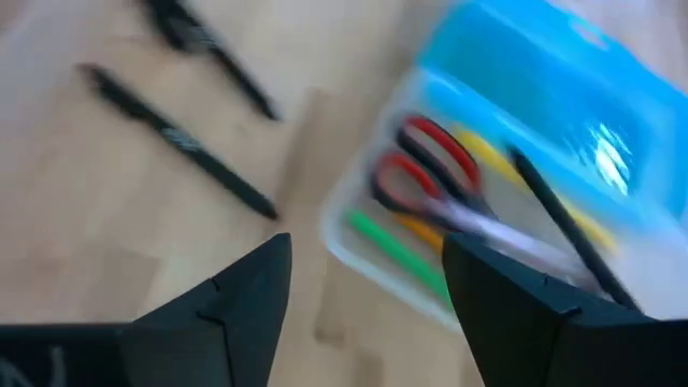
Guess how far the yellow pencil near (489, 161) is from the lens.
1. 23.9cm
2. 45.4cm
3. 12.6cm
1

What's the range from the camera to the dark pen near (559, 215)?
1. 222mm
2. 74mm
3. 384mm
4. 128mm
1

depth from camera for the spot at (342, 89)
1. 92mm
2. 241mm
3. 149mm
2

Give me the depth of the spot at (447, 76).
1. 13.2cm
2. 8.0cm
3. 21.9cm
3

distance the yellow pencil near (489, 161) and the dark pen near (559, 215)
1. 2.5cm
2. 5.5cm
2

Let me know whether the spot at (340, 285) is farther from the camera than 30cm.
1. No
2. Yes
1

